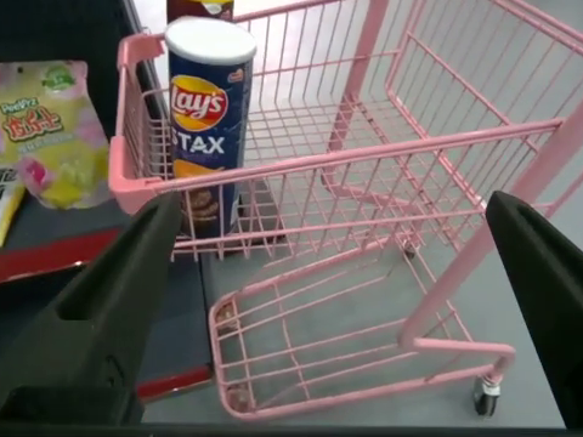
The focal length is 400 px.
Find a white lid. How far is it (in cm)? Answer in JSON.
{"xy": [211, 41], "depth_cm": 29.2}
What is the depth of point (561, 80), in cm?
187.0
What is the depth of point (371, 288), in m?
1.042
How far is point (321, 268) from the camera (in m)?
1.065
